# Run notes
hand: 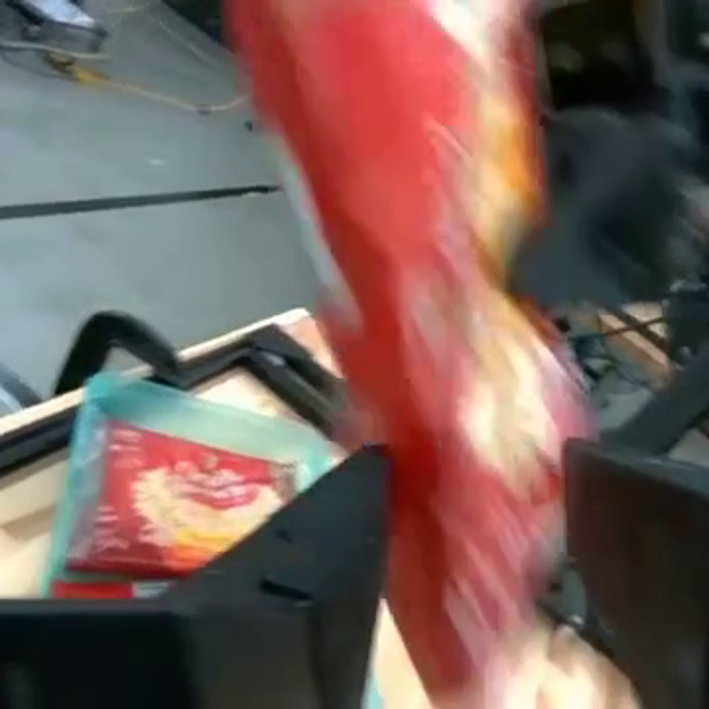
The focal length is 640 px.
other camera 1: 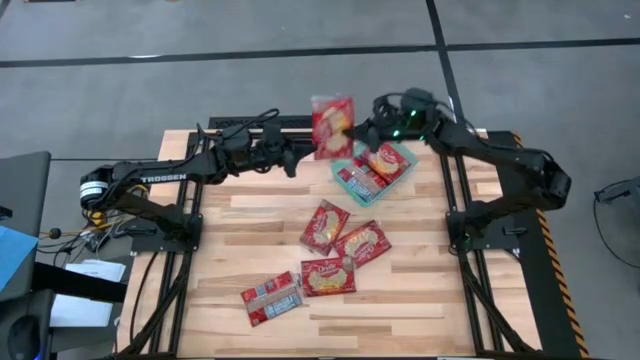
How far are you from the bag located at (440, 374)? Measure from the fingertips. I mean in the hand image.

Around 2.0 centimeters, I'd say.

